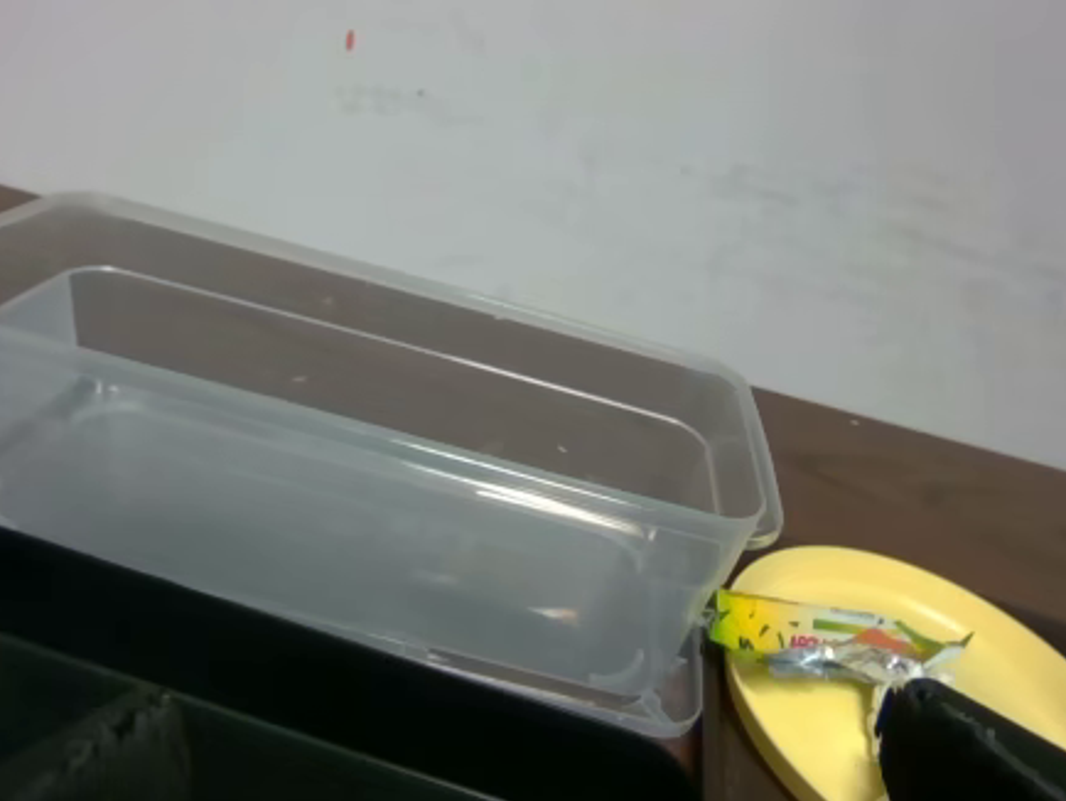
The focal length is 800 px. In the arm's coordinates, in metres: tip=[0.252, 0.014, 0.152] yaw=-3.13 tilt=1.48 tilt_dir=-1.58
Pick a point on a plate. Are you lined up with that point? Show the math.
Plate: at (804, 716)
Going straight down, the gripper lands: below the image
Offset right in the image ≈ 0.157 m
Offset up in the image ≈ 0.157 m
Image right, in the arm's axes = (cos(yaw), sin(yaw)) = (cos(-3.13), sin(-3.13)) = (-1.000, -0.012)
Image up, in the arm's axes = (-sin(yaw), cos(yaw)) = (0.012, -1.000)
Move = offset right × image right + offset up × image up = 0.157 × (-1.000, -0.012) + 0.157 × (0.012, -1.000) = (-0.155, -0.159) m
New position = tip + move = (0.252, 0.014) + (-0.155, -0.159) = (0.097, -0.145) m
Length of the move = √((-0.155)² + (-0.159)²) = 0.222 m
Lined up (within 0.02 m)? 0.222 ≥ 0.02, so no
